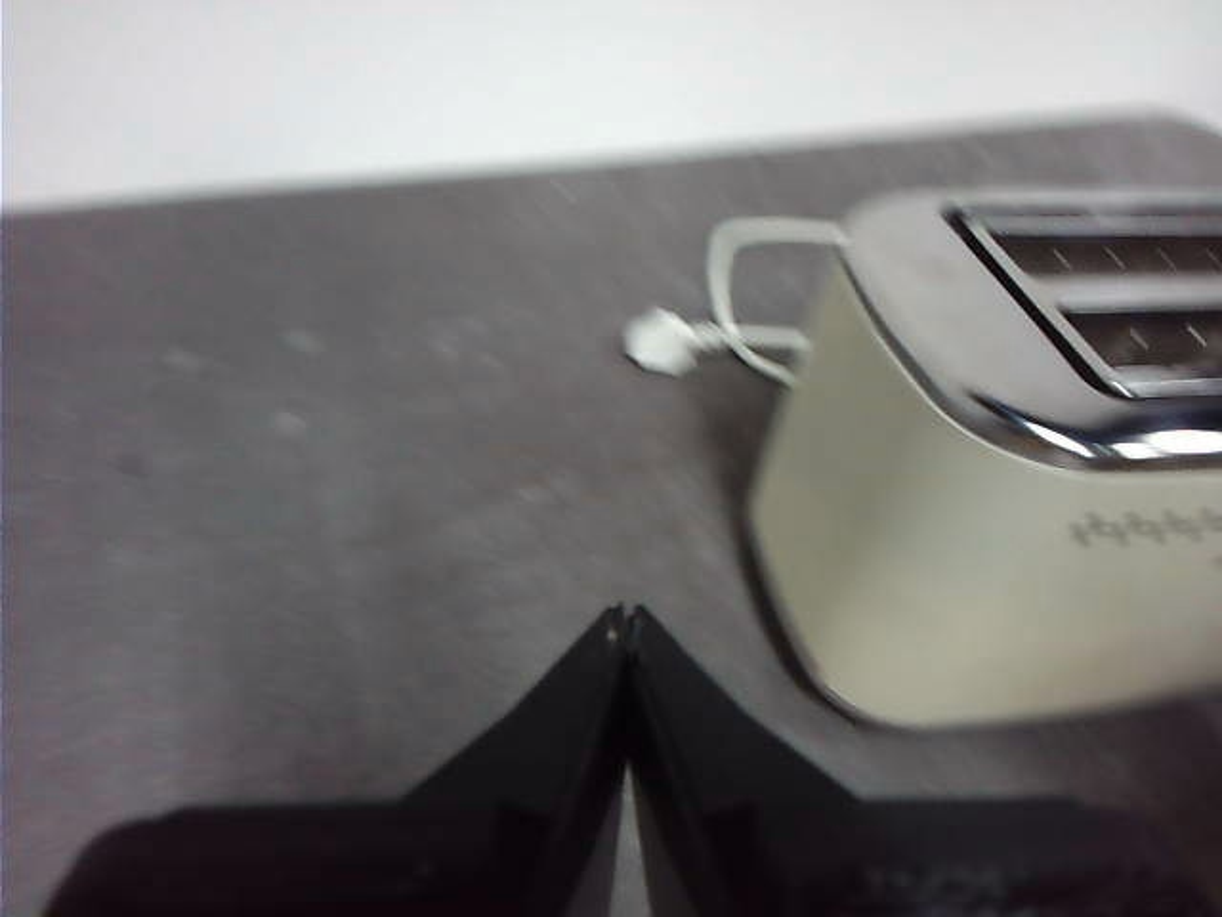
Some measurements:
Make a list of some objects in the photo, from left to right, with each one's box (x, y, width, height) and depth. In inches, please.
white power plug: [622, 218, 226, 168], 20.9 in
cream toaster: [748, 189, 474, 537], 10.3 in

